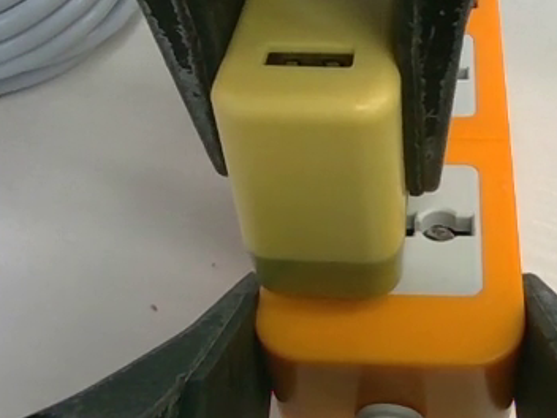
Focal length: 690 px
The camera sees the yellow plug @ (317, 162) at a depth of 0.094 metres.
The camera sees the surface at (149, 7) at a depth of 0.093 metres.
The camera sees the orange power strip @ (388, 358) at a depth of 0.113 metres.
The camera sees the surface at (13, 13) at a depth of 0.222 metres.
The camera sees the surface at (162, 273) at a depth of 0.208 metres.
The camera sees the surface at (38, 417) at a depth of 0.083 metres.
